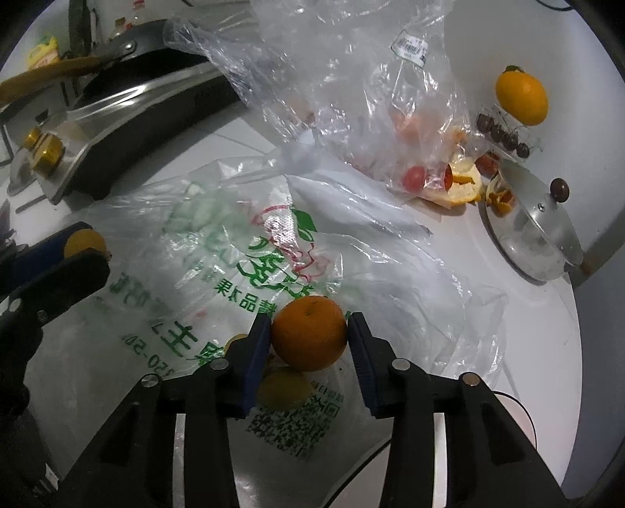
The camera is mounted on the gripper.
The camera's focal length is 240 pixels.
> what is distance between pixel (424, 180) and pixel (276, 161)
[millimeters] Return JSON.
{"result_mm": 145}
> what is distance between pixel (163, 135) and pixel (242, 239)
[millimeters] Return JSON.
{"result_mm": 193}
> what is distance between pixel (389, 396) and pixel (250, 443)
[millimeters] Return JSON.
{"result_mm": 94}
